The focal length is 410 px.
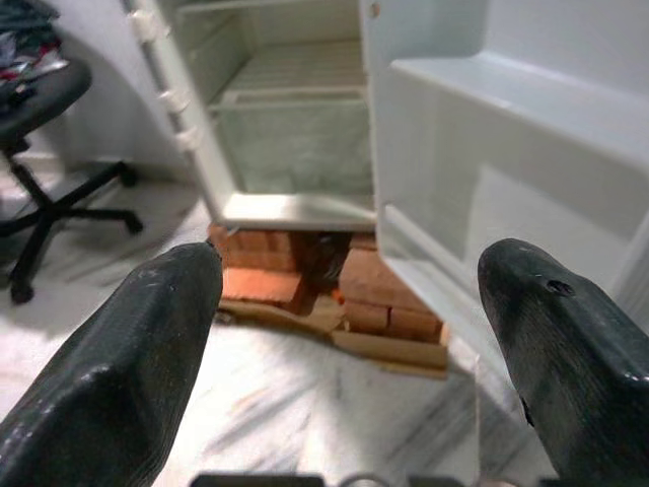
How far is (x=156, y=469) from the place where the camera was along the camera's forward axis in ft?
0.232

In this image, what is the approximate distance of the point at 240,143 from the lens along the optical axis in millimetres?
875

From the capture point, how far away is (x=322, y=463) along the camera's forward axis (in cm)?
76.2

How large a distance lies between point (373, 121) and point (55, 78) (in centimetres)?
97.7

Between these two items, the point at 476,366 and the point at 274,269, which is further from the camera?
the point at 274,269

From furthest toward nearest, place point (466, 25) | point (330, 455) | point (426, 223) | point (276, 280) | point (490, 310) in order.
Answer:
point (276, 280) > point (330, 455) > point (426, 223) > point (466, 25) > point (490, 310)

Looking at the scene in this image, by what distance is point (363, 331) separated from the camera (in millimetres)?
899

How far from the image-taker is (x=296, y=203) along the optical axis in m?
0.921

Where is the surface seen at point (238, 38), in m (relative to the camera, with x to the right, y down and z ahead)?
(-0.199, -0.462, 0.913)

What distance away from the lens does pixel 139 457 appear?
0.065 meters

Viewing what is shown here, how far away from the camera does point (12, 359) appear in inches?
40.14

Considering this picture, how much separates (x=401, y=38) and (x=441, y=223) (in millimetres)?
244

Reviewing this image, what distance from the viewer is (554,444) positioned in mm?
73

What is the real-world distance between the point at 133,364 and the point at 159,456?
2.2 centimetres

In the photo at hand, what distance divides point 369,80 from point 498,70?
6.05 inches

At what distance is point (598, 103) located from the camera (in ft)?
1.112

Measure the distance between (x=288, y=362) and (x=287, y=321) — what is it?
94 mm

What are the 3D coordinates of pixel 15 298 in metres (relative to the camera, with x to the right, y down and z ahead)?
(-0.883, 0.155, 1.152)

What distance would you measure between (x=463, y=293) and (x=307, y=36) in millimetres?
693

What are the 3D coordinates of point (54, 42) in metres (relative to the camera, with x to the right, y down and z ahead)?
(-0.743, -0.549, 1.104)

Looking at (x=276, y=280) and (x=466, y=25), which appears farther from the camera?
(x=276, y=280)

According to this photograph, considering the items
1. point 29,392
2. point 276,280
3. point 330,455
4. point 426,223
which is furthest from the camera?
point 276,280
